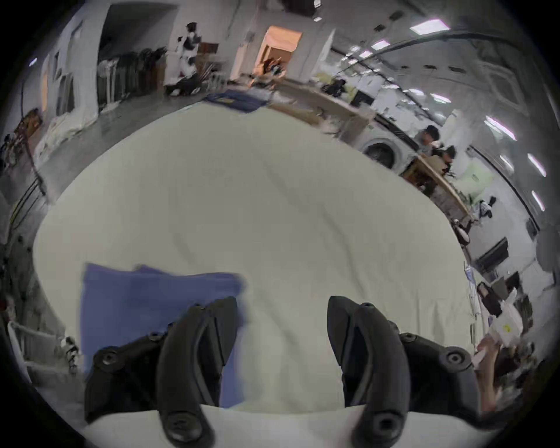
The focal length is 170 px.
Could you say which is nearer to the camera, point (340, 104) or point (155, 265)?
point (155, 265)

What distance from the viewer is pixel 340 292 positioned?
0.26m

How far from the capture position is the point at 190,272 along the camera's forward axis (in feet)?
0.65

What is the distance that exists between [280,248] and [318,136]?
2.286 feet

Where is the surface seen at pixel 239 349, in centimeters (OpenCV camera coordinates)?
(-5.0, 15.4, 16.3)

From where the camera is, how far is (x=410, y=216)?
577 mm

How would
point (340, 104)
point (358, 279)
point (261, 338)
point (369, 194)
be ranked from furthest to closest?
point (340, 104) > point (369, 194) > point (358, 279) > point (261, 338)

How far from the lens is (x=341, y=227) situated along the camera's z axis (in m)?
0.36

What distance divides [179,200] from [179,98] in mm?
3299

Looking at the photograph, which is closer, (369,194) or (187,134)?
(187,134)

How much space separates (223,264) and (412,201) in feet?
3.14

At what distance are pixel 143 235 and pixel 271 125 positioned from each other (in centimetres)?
61.1

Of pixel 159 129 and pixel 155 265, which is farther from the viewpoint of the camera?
pixel 159 129

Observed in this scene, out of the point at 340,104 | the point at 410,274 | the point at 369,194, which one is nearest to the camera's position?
the point at 410,274

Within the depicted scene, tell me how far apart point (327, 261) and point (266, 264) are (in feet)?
0.38

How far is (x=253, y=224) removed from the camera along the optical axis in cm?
28.1

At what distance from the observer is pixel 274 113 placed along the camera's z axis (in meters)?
0.75

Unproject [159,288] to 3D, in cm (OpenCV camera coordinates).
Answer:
(-14.9, 7.9, 15.9)

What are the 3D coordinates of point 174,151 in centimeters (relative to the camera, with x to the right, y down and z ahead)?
(-25.6, -17.6, 32.4)

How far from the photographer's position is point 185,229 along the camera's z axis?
0.758 ft

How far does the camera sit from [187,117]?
0.45m

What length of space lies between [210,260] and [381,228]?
446 millimetres

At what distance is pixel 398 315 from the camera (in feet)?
0.86
